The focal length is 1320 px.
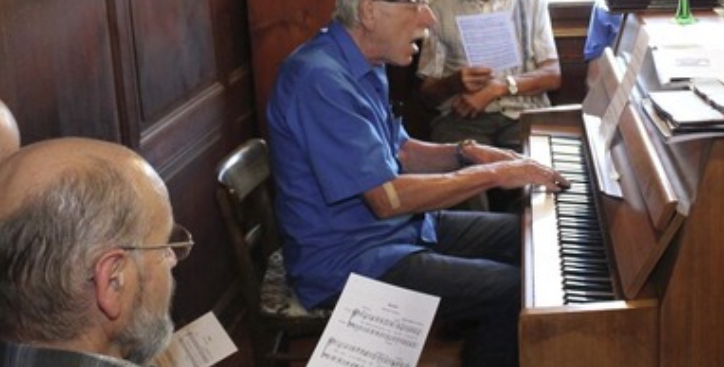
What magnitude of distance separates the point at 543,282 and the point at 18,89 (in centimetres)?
118

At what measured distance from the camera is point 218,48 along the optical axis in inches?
174

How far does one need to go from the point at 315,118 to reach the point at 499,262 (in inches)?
26.9

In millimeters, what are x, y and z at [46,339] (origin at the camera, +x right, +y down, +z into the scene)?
(-393, 195, 1685)

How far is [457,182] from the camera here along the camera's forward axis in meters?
3.12

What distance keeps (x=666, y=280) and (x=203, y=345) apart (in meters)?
0.82

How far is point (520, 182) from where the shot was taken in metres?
3.18

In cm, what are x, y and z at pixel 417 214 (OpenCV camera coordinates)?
(14, 8, 335)

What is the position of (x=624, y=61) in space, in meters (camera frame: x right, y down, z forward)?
(0.72, -0.34, 3.59)

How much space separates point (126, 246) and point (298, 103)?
147cm

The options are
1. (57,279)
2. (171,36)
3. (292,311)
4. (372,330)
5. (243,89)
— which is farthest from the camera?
(243,89)

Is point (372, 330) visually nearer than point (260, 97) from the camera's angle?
Yes

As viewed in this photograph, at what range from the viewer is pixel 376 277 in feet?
10.3

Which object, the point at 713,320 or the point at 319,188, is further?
the point at 319,188

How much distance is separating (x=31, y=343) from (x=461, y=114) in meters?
3.04

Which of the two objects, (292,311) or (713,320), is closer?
(713,320)

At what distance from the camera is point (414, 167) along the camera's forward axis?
12.1 feet

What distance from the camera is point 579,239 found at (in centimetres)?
289

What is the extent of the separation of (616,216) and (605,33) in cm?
175

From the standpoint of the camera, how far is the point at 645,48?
2927 mm

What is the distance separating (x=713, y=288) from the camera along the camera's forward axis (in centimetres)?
228

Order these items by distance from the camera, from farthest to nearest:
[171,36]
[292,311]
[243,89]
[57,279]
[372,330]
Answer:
[243,89] > [171,36] > [292,311] > [372,330] > [57,279]

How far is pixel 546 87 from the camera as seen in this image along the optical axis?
15.1 ft
